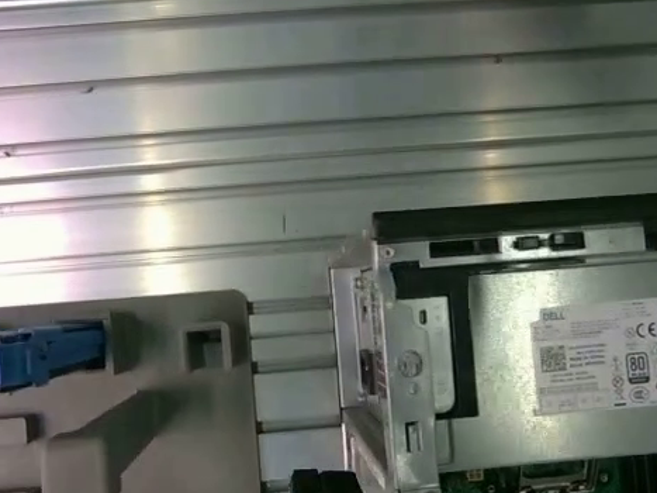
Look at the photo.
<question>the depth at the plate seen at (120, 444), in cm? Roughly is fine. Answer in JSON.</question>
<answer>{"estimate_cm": 25}</answer>
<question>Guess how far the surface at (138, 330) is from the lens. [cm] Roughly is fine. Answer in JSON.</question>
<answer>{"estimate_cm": 35}</answer>
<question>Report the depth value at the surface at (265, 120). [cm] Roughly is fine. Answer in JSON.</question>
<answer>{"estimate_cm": 38}</answer>
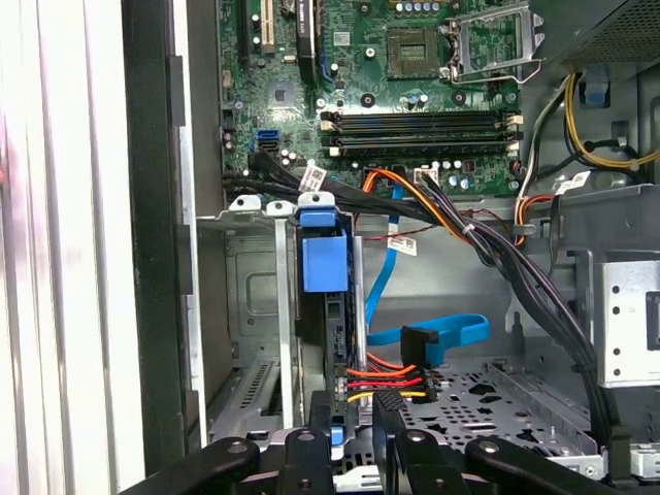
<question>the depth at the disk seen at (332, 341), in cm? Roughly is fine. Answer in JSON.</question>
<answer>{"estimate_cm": 20}</answer>
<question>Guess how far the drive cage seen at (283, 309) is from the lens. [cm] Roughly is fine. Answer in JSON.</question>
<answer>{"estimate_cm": 20}</answer>
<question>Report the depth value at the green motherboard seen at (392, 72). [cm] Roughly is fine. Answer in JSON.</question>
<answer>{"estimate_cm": 33}</answer>
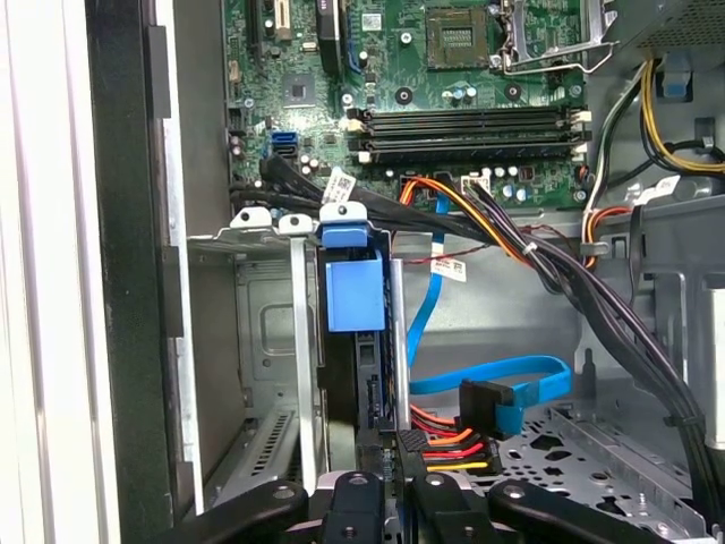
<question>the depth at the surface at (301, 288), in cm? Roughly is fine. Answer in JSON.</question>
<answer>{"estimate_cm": 17}</answer>
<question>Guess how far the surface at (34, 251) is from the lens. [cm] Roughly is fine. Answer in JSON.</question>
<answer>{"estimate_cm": 32}</answer>
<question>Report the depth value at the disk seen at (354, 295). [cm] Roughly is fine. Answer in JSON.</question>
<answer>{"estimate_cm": 17}</answer>
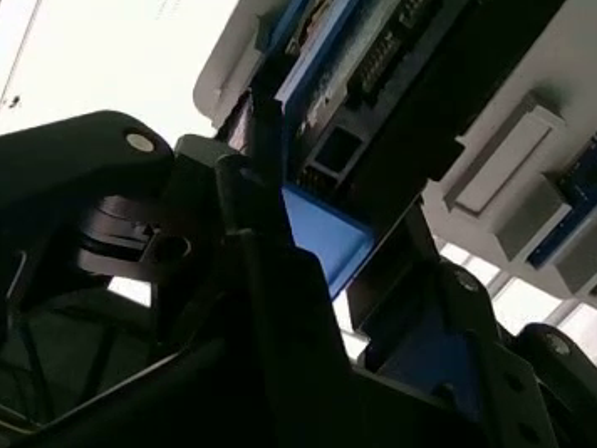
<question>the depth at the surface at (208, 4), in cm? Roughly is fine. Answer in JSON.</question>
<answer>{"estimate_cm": 26}</answer>
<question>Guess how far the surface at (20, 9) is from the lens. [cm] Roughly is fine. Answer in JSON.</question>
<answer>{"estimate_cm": 26}</answer>
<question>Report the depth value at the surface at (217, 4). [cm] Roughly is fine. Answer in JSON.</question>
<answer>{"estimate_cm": 26}</answer>
